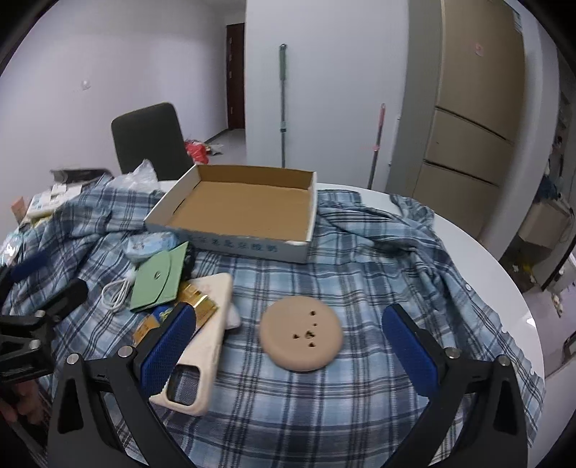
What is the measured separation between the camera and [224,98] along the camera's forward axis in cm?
322.7

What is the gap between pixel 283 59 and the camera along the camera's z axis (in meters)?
0.939

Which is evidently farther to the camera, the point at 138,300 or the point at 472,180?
the point at 472,180

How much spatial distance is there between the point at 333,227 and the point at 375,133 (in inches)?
44.69

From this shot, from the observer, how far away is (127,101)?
1.324 m

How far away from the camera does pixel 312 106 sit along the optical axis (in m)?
1.119

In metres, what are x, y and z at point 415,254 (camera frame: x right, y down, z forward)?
(0.157, 0.017, 0.238)

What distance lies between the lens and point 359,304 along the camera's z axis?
0.740 ft

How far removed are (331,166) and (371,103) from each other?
1.598 feet

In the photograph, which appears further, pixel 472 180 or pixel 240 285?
pixel 472 180

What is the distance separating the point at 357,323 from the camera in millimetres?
213

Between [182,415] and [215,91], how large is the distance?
3943 millimetres

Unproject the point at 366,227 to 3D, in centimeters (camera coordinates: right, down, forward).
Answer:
(11.6, -1.9, 30.9)

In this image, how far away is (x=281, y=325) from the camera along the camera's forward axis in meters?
0.199

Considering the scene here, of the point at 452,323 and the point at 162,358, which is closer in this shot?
the point at 162,358

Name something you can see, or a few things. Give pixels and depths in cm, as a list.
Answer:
- tan disc [301, 333]: 19.3 cm
- cardboard box [234, 236]: 26.1 cm

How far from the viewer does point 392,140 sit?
1.161 metres

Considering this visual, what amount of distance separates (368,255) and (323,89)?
1.159 metres
